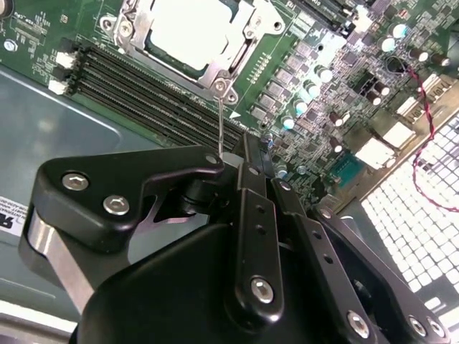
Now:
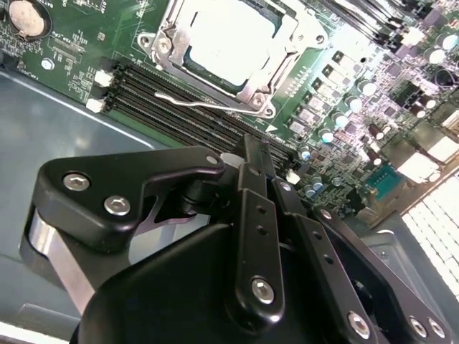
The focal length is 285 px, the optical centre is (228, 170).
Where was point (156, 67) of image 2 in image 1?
[119, 50]
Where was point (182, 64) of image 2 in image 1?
[144, 48]
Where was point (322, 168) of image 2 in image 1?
[286, 156]
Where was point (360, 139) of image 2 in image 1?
[322, 127]
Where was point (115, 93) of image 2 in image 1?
[79, 76]
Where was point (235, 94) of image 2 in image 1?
[197, 79]
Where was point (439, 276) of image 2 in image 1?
[389, 255]
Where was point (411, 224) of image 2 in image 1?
[368, 209]
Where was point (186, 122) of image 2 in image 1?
[151, 108]
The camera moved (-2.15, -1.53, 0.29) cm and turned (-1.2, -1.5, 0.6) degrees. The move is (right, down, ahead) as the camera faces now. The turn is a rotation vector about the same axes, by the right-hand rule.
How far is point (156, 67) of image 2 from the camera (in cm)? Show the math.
In image 1: (119, 50)
Lens distortion: small
With the camera's turn undone = (119, 50) rotated by (1.2, 1.5, -0.6) degrees = (125, 45)
Parallax in x = 125 - 156 = -31 px
Pixels from centre = 125 - 228 = -103 px
Depth = (focal length * move right - pixels from centre * move ahead) / parallax = (285 * (-2.15) - (-103) * 0.29) / (-31) = (-612.75 - (-29.87)) / (-31) = -582.88 / (-31) = 18.8 cm
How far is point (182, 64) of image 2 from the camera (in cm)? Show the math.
In image 1: (144, 48)
Lens distortion: small
With the camera's turn undone = (144, 48) rotated by (1.2, 1.5, -0.6) degrees = (150, 43)
Parallax in x = 150 - 182 = -32 px
Pixels from centre = 150 - 228 = -78 px
Depth = (focal length * move right - pixels from centre * move ahead) / parallax = (285 * (-2.15) - (-78) * 0.29) / (-32) = (-612.75 - (-22.62)) / (-32) = -590.13 / (-32) = 18.4 cm
